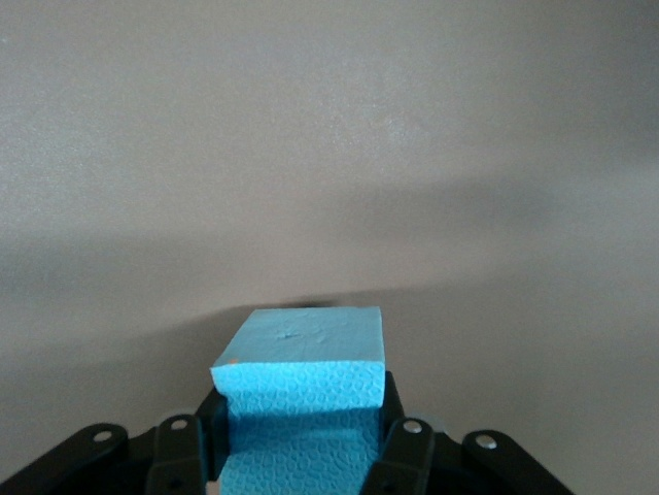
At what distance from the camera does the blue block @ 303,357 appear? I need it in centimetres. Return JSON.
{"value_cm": 13.4}
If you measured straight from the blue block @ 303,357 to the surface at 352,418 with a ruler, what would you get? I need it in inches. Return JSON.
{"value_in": 1.0}
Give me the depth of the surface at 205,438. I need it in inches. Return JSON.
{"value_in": 4.6}
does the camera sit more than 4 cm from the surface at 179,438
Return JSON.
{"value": true}
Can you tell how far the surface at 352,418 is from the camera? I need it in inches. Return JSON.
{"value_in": 5.2}
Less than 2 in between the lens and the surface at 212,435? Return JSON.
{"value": false}
